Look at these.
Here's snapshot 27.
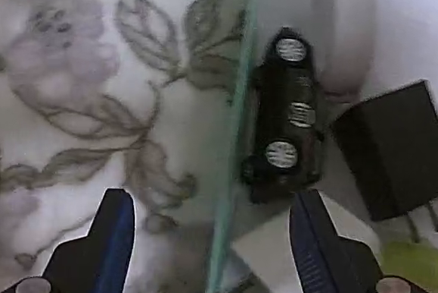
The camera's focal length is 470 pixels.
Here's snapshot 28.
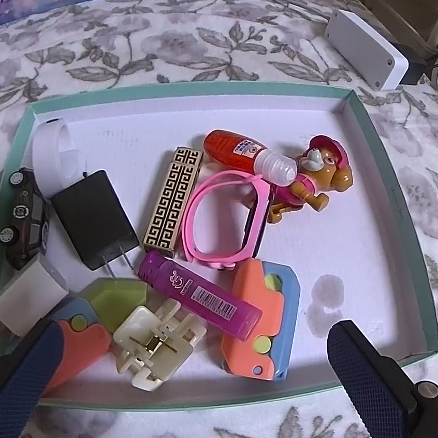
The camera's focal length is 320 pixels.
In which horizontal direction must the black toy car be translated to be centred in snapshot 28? right
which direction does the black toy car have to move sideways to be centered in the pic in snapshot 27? left
